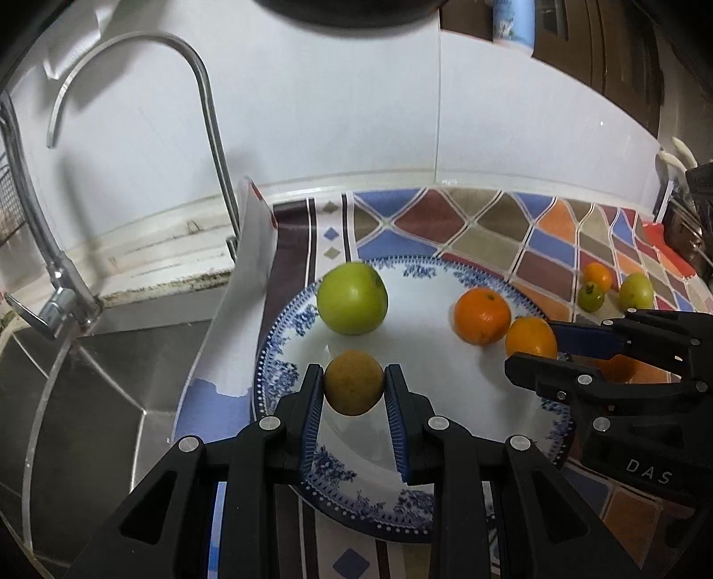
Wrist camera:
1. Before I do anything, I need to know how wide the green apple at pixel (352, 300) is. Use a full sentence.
A gripper closing on the green apple at pixel (352, 300) needs an opening of about 4.6 centimeters.
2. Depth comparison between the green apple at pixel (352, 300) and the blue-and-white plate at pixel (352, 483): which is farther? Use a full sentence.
Ranking the green apple at pixel (352, 300) and the blue-and-white plate at pixel (352, 483) by depth, the farther comes out as the green apple.
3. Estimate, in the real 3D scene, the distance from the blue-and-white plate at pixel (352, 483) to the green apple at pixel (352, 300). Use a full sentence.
Between the blue-and-white plate at pixel (352, 483) and the green apple at pixel (352, 300), the distance is 10.6 centimeters.
